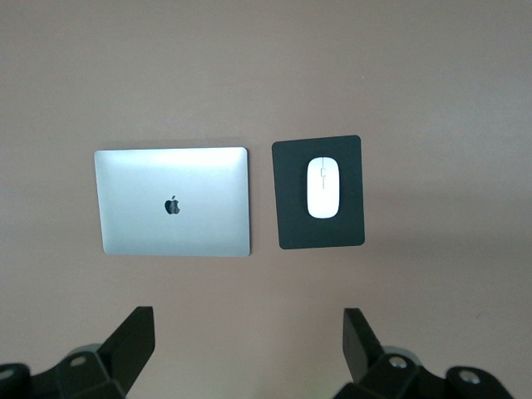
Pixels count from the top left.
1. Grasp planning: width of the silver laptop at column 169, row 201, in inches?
Around 8.3 in.
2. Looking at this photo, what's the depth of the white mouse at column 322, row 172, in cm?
Around 58.7 cm.
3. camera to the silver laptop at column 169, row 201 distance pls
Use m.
Around 0.633 m.
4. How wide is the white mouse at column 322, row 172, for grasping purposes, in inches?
Around 2.3 in.
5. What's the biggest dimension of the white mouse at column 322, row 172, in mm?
Around 113 mm.
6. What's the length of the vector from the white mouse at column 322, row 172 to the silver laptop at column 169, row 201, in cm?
Around 30.1 cm.
